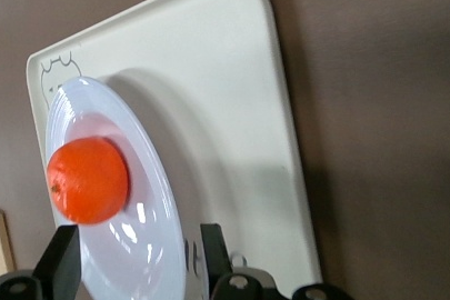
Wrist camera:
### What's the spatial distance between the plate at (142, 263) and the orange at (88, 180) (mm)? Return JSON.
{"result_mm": 87}

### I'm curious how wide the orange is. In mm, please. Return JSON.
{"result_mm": 68}

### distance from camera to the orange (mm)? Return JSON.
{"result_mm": 341}

